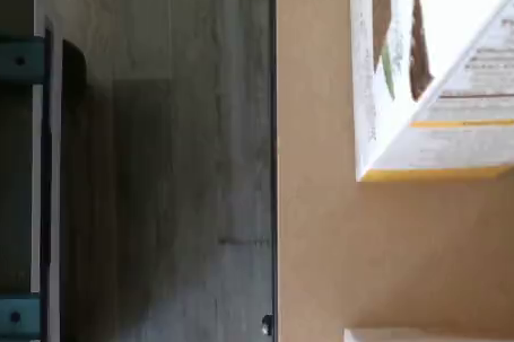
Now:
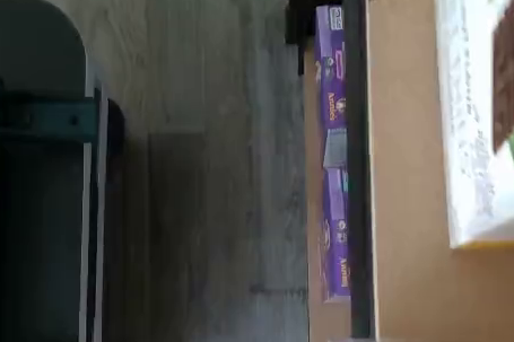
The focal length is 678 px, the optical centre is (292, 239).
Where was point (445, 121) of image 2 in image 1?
[352, 45]
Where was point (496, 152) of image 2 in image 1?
[375, 69]
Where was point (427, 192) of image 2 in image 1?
[334, 122]
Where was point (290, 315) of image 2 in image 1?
[260, 266]
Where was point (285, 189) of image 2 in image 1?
[255, 138]
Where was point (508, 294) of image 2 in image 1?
[416, 229]
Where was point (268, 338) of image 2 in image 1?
[237, 289]
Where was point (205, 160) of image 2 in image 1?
[172, 108]
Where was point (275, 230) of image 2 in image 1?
[244, 181]
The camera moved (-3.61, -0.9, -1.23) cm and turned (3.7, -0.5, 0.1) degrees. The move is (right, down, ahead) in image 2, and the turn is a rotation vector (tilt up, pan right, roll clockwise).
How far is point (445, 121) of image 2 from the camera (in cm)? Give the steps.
Same point in image 1: (352, 45)
Lens distortion: small
With the camera's turn undone = (352, 45) rotated by (-3.7, 0.5, -0.1) degrees = (357, 91)
Shift in x = 357 - 445 = -88 px
Pixels from centre = 357 - 292 = 65 px
Depth = (focal length · move right - pixels from centre · move ahead) / shift = (678 · (-3.61) - 65 · (-1.23)) / (-88) = (-2447.58 - (-79.95)) / (-88) = -2367.63 / (-88) = 26.9 cm
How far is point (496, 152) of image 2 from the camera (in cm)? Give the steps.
Same point in image 1: (375, 69)
Lens distortion: small
With the camera's turn undone = (375, 69) rotated by (-3.7, 0.5, -0.1) degrees = (380, 115)
Shift in x = 380 - 496 = -116 px
Pixels from centre = 380 - 292 = 88 px
Depth = (focal length · move right - pixels from centre · move ahead) / shift = (678 · (-3.61) - 88 · (-1.23)) / (-116) = (-2447.58 - (-108.24)) / (-116) = -2339.34 / (-116) = 20.2 cm
